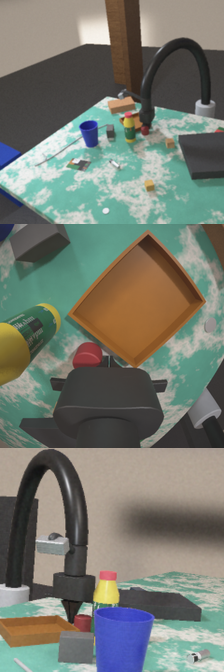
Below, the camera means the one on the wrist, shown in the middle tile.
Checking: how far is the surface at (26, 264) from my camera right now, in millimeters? 128mm.
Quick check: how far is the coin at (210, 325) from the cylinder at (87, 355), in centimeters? 17.6cm.
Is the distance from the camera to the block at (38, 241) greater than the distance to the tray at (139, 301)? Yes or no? No.
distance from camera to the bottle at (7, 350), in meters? 0.069m.
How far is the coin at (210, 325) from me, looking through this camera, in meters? 0.160m.
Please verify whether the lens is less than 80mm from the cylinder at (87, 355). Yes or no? No.
